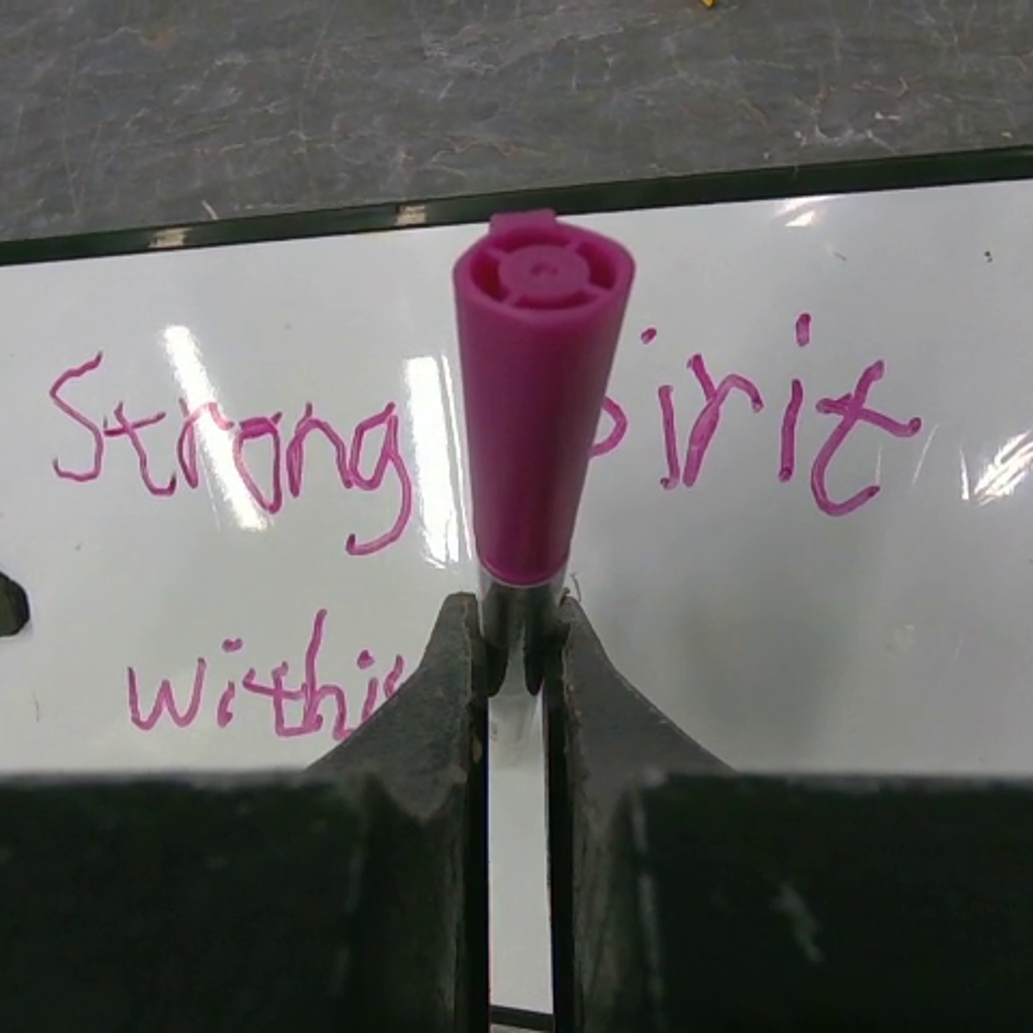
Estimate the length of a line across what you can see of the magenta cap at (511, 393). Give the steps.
Real size ≈ 1.1 cm
Edges: (463, 382), (600, 414)
Size in the image = √((600 - 463)² + (414 - 382)²) = 141 px
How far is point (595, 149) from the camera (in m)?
0.361
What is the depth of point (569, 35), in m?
0.390
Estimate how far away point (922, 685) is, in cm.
17.2
